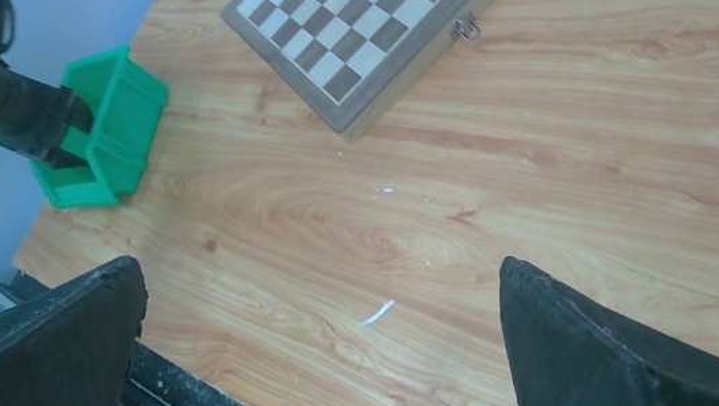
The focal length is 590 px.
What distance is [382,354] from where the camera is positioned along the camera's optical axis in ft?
1.443

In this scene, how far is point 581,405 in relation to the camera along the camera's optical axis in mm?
96

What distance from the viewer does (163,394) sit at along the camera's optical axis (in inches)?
21.25

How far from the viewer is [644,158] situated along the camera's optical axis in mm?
403

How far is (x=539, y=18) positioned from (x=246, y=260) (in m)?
0.335

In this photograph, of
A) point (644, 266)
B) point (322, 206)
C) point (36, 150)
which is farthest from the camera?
point (36, 150)

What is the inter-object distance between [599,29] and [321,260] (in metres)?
0.291

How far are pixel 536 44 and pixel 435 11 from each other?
0.095m

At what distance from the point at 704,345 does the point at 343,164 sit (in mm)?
311

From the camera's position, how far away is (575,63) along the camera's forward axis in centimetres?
45.8

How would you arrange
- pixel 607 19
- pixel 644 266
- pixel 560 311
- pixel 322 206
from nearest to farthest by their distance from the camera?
pixel 560 311
pixel 644 266
pixel 607 19
pixel 322 206

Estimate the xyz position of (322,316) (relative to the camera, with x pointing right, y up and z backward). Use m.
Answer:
(-0.031, -0.093, -0.481)

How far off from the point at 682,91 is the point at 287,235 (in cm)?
33.3

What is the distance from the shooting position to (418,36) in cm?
51.8

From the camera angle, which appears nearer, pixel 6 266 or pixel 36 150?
pixel 36 150

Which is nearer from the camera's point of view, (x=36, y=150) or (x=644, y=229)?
(x=644, y=229)

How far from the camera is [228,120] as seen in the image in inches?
25.40

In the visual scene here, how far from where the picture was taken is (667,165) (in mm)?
393

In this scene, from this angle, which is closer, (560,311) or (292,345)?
(560,311)

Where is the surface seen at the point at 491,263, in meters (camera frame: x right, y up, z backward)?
(0.095, -0.044, -0.426)

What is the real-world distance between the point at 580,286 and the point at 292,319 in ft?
0.758

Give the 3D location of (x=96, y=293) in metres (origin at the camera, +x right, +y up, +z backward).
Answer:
(-0.054, -0.019, -0.118)

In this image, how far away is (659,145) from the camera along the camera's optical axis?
40.1 centimetres
